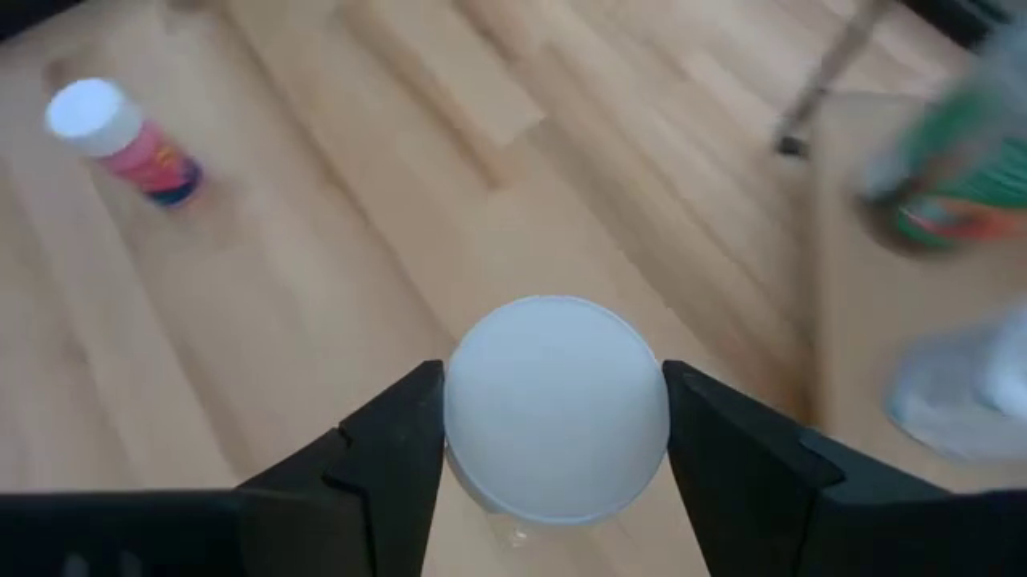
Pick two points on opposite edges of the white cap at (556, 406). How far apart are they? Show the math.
True size ≈ 4.3 cm
Endpoints: (556, 297), (556, 523)
Size in pixels = 523 - 297 = 226 px
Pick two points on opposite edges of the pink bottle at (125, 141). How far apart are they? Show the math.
True size ≈ 3.5 cm
Endpoints: (107, 167), (143, 116)
Size in pixels = sqrt((143 - 107)^2 + (167 - 116)^2) = 62 px
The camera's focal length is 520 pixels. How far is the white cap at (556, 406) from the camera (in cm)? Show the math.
Distance from the camera = focal length * true size / size in pixels = 520 * 4.3 / 226 = 9.9 cm
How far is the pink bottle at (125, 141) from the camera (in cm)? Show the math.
Distance from the camera = focal length * true size / size in pixels = 520 * 3.5 / 62 = 29.4 cm
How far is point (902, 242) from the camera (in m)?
0.246
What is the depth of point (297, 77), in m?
0.367
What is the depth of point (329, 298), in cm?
31.0
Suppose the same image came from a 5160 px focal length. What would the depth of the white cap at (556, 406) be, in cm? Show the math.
Distance from the camera = focal length * true size / size in pixels = 5160 * 4.3 / 226 = 98.2 cm
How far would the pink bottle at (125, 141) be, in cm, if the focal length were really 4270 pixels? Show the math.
Distance from the camera = focal length * true size / size in pixels = 4270 * 3.5 / 62 = 241.0 cm
